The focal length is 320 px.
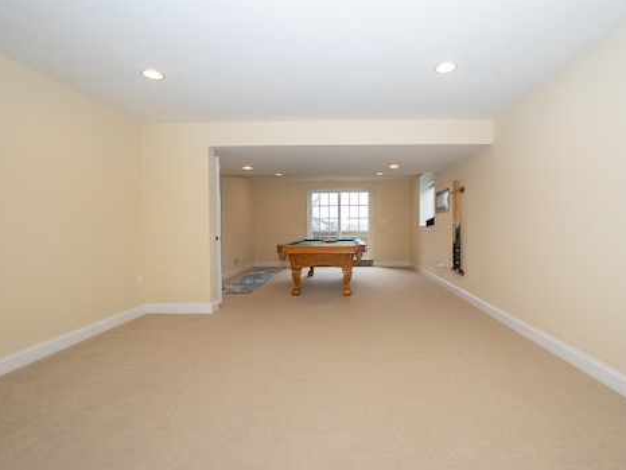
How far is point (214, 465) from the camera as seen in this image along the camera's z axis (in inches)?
56.8

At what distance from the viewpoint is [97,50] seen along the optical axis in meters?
2.41

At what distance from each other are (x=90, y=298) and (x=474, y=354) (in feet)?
11.8

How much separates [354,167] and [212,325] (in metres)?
3.48

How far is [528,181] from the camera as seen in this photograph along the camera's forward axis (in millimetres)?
2850

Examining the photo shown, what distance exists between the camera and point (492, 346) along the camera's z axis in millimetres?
2669

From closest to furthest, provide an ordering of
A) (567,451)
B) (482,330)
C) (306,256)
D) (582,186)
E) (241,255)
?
(567,451) → (582,186) → (482,330) → (306,256) → (241,255)

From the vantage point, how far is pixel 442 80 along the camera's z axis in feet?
8.71

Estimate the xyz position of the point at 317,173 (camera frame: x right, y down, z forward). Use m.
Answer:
(0.13, -1.18, 6.18)

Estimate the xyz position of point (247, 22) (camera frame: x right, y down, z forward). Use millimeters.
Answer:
(-383, -1287, 2008)

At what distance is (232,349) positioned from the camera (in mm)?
2861

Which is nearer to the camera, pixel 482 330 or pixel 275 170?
pixel 482 330

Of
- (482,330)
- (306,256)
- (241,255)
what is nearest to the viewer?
(482,330)

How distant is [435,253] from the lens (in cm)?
605

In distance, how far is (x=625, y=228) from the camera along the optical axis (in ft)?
5.90

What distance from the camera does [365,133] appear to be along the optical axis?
149 inches

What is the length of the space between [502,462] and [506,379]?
90 centimetres

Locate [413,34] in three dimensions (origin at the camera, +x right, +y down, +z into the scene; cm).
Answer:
(67, -129, 204)

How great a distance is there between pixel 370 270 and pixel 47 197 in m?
6.12

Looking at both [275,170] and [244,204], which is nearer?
[275,170]

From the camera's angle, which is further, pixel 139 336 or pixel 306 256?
pixel 306 256

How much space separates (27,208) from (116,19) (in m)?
1.65

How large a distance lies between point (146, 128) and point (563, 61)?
4.27m
